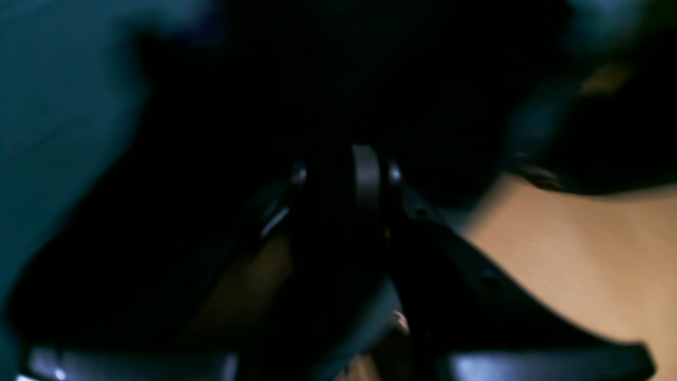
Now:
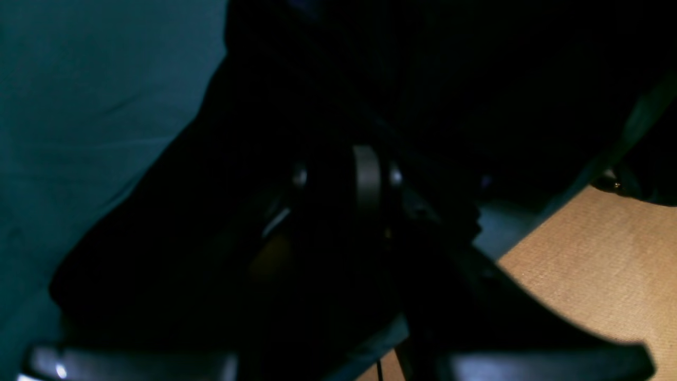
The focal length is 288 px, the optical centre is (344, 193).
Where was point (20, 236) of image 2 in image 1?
out of view
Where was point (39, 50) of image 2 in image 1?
out of view
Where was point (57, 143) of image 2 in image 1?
out of view
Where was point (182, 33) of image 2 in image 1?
[96, 70]
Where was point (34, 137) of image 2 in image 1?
out of view
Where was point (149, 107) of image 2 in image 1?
[63, 146]
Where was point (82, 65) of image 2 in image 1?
out of view
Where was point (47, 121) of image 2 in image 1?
out of view
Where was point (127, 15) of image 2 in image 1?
[35, 55]
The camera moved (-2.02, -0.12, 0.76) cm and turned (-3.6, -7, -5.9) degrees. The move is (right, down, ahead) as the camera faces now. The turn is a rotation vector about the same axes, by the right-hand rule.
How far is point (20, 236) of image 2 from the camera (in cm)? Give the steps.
Same point in image 1: out of view, so can't triangulate
Depth ≈ 18.2 cm
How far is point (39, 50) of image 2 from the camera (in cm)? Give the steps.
Same point in image 1: out of view, so can't triangulate
Depth ≈ 18.5 cm
